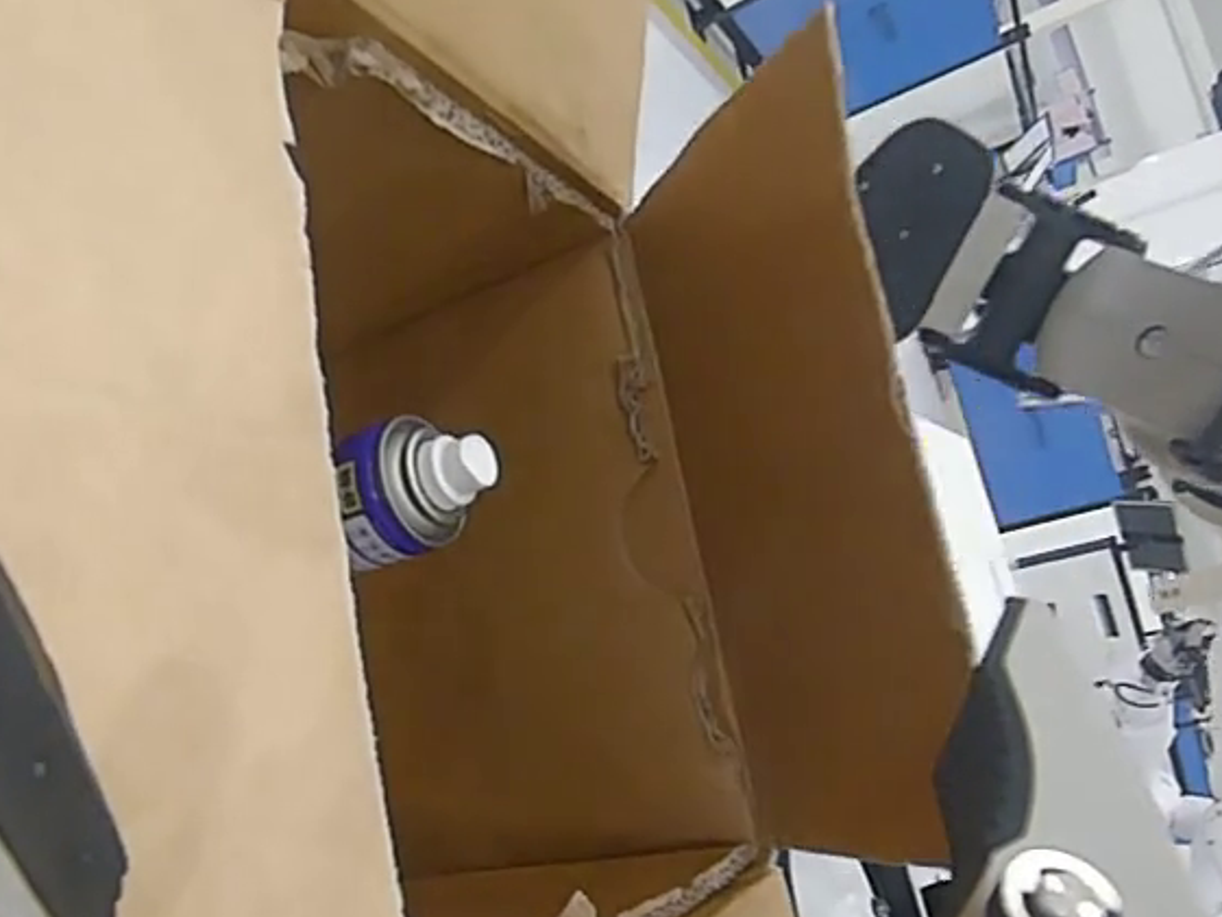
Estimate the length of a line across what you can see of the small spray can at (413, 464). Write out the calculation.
Real size ≈ 4.2 cm
Edge pixels: (403, 418), (432, 549)
Size in pixels = √((432 - 403)² + (549 - 418)²) = 134 px
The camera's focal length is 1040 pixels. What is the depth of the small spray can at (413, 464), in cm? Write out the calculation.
Distance from the camera = focal length × real size / size in pixels = 1040 × 4.2 / 134 = 32.6 cm
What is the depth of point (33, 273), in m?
0.155
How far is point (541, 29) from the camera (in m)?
0.317
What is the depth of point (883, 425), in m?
0.282
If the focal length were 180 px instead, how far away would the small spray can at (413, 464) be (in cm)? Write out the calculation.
Distance from the camera = focal length × real size / size in pixels = 180 × 4.2 / 134 = 5.6 cm
